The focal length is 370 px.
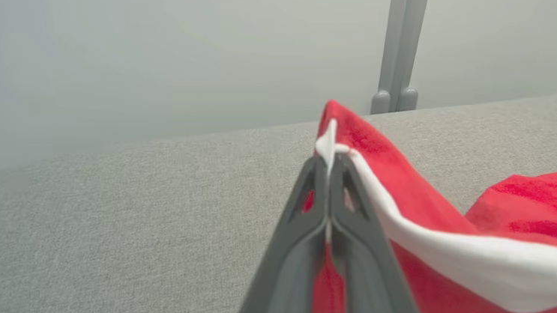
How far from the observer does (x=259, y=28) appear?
0.64m

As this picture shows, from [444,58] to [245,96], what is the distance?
422 millimetres

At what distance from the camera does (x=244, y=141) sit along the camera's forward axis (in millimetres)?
417

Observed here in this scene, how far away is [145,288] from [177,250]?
36mm

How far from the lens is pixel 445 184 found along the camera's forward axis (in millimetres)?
338

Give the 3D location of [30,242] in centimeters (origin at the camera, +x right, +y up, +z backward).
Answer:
(-20.0, -7.0, -31.2)

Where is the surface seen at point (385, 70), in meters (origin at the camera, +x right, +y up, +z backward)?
(0.220, 0.178, -0.728)

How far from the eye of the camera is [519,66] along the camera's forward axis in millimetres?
777

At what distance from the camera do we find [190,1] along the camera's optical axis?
594mm

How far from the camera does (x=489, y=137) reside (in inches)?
16.11

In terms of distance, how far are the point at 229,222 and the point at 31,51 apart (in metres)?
0.50

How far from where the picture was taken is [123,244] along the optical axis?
0.30m

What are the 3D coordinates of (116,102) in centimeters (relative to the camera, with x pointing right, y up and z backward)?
(-28.6, 9.7, -67.6)

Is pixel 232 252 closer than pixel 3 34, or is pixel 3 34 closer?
pixel 232 252

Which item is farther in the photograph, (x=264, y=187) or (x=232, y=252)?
(x=264, y=187)

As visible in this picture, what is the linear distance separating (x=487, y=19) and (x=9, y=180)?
820 millimetres

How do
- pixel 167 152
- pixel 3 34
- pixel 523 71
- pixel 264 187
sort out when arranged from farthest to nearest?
pixel 523 71 > pixel 3 34 > pixel 167 152 > pixel 264 187

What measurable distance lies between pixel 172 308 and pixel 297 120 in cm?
55.1

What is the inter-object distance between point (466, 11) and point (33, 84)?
0.80 m

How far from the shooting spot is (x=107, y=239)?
30.7 centimetres

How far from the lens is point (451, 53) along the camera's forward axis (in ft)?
2.40

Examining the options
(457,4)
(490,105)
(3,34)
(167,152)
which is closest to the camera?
(167,152)

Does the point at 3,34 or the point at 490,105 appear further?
the point at 3,34
